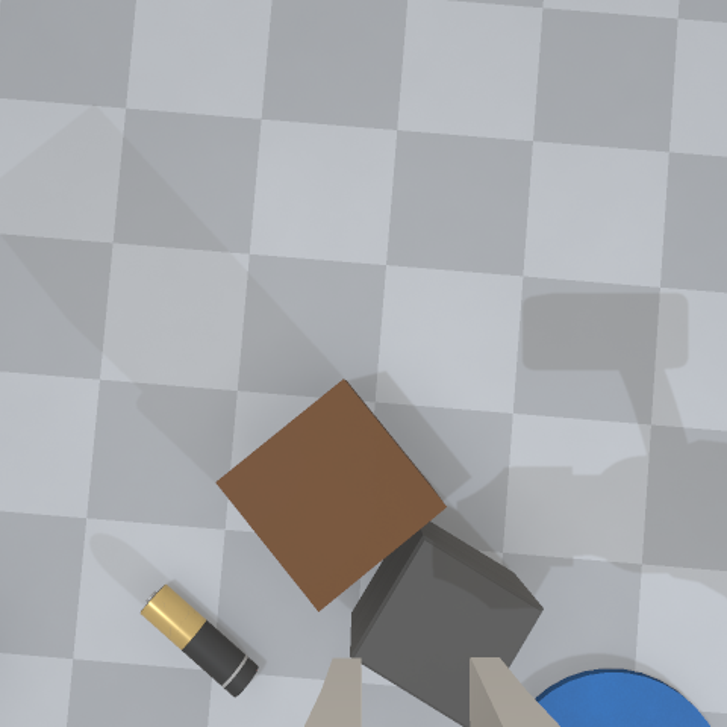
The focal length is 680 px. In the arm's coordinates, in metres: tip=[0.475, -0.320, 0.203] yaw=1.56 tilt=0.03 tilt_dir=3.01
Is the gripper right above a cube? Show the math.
Cube: at (439, 618)
Spot straight below the gripper: (387, 535)
Offset right in the picture ≈ 0.015 m
Offset up in the picture ≈ -0.018 m
Picture right, in the arm's axes = (cos(yaw), sin(yaw)) = (cos(1.56), sin(1.56)) = (0.011, 1.000)
Picture up, in the arm's axes = (-sin(yaw), cos(yaw)) = (-1.000, 0.011)
Move = offset right × picture right + offset up × picture up = 0.015 × (0.011, 1.000) + (-0.018) × (-1.000, 0.011) = (0.018, 0.015) m
New position = tip + move = (0.475, -0.320) + (0.018, 0.015) = (0.493, -0.305) m
Length of the move = √(0.018² + 0.015²) = 0.023 m
Lined up (within 0.02 m)? 0.023 ≥ 0.02, so no
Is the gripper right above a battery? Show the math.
Battery: at (199, 639)
Spot straight below the gripper: (387, 535)
Offset right in the picture ≈ -0.074 m
Offset up in the picture ≈ -0.037 m
Picture right, in the arm's axes = (cos(yaw), sin(yaw)) = (cos(1.56), sin(1.56)) = (0.011, 1.000)
Picture up, in the arm's axes = (-sin(yaw), cos(yaw)) = (-1.000, 0.011)
Move = offset right × picture right + offset up × picture up = -0.074 × (0.011, 1.000) + (-0.037) × (-1.000, 0.011) = (0.036, -0.074) m
New position = tip + move = (0.475, -0.320) + (0.036, -0.074) = (0.511, -0.394) m
Length of the move = √(0.036² + (-0.074)²) = 0.082 m
Lined up (within 0.02 m)? 0.082 ≥ 0.02, so no
